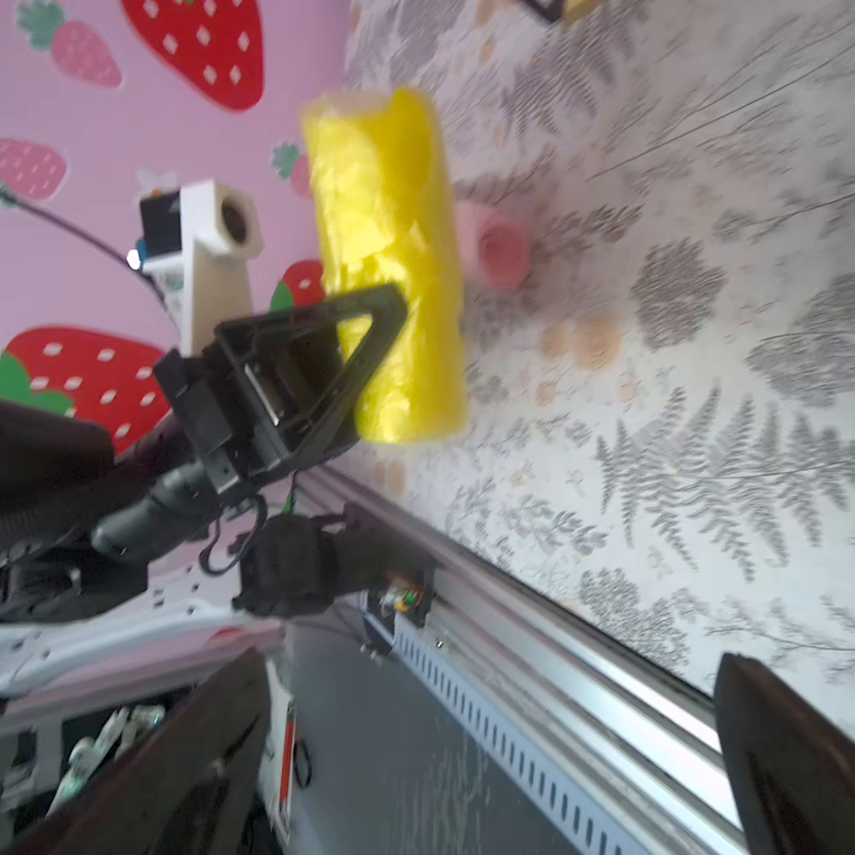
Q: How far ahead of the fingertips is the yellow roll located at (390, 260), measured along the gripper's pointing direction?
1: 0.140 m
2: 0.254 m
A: 1
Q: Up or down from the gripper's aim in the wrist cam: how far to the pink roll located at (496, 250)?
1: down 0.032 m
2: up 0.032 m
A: 2
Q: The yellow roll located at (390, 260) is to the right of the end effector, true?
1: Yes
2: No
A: 2
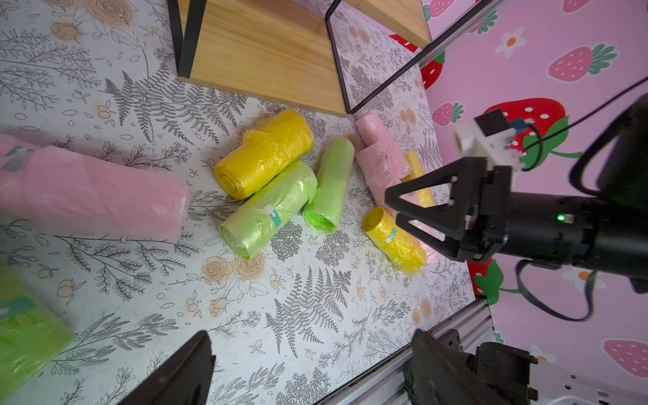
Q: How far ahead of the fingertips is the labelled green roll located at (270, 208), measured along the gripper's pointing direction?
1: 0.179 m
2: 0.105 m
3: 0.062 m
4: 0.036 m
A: 1
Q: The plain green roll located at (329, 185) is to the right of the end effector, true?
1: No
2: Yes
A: 2
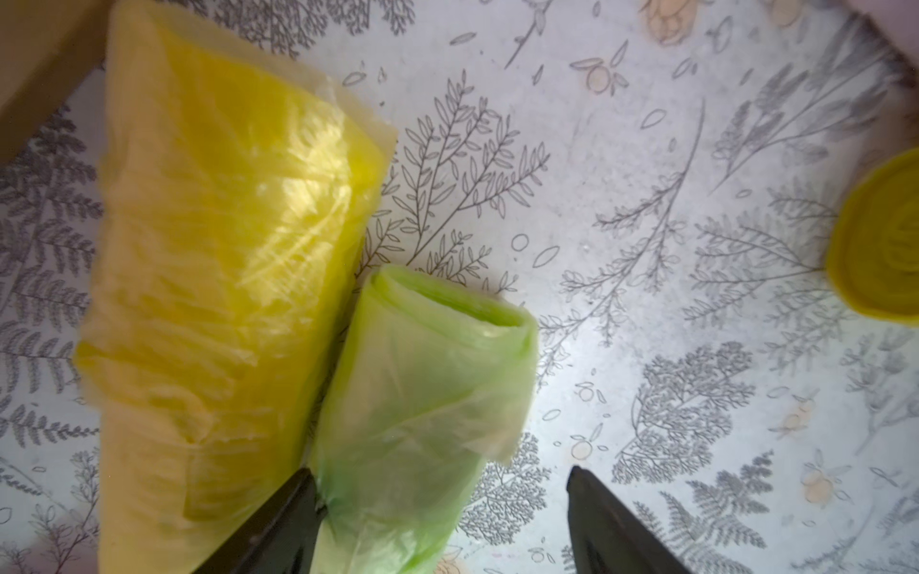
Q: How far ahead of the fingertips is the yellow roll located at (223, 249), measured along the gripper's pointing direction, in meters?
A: 0.008 m
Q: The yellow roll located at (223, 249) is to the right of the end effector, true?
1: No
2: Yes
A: 1
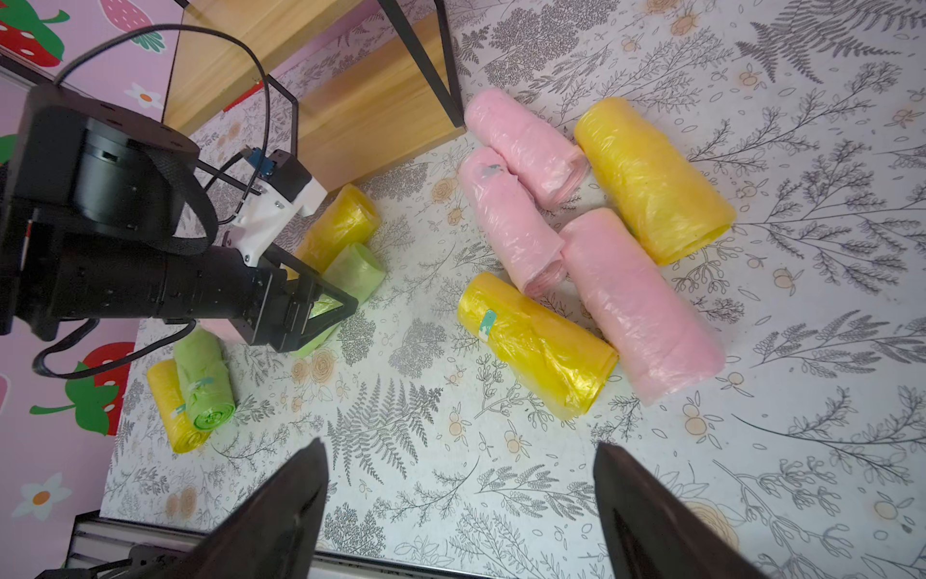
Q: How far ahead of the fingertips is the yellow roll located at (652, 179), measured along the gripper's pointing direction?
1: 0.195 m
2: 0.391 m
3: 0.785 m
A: 1
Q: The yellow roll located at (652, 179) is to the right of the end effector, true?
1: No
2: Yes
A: 2
